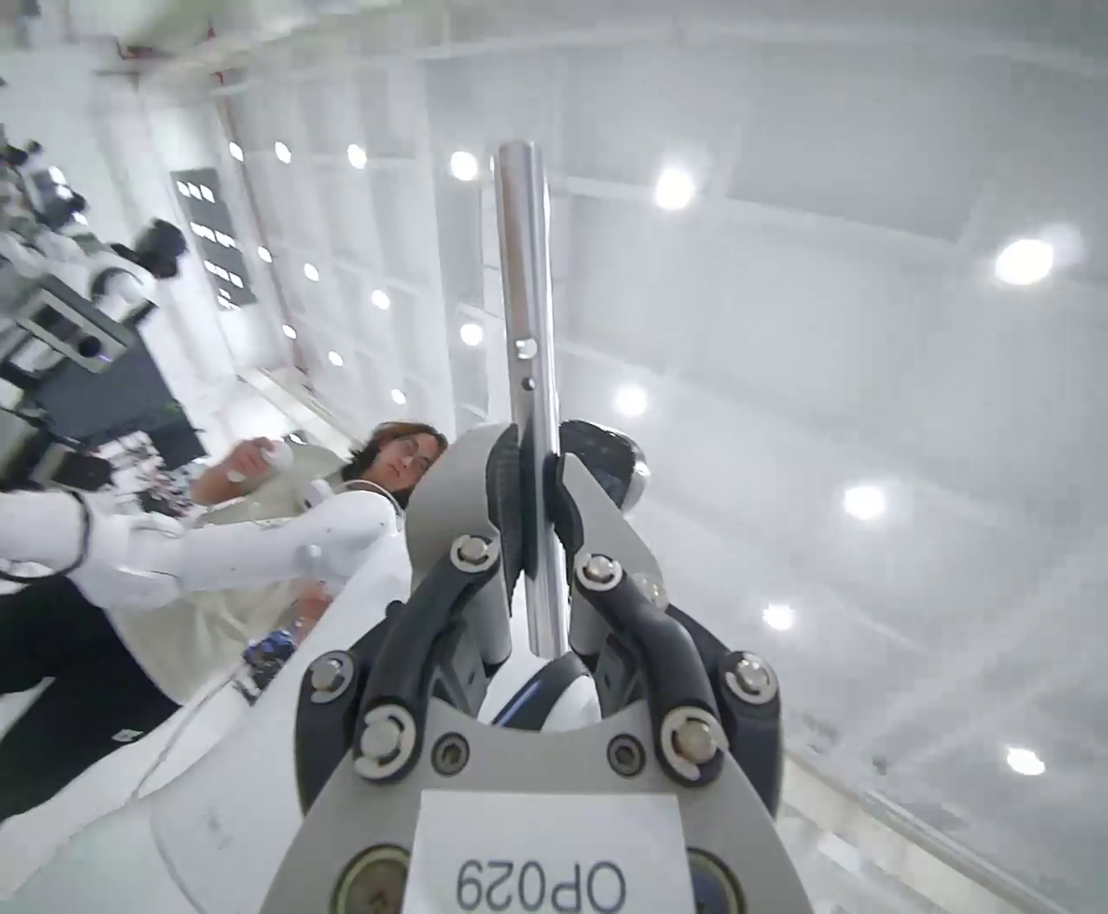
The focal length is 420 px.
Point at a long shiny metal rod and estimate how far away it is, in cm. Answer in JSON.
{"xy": [521, 179], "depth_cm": 11.8}
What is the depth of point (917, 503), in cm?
265.5
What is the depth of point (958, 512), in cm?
249.6
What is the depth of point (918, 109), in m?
1.971
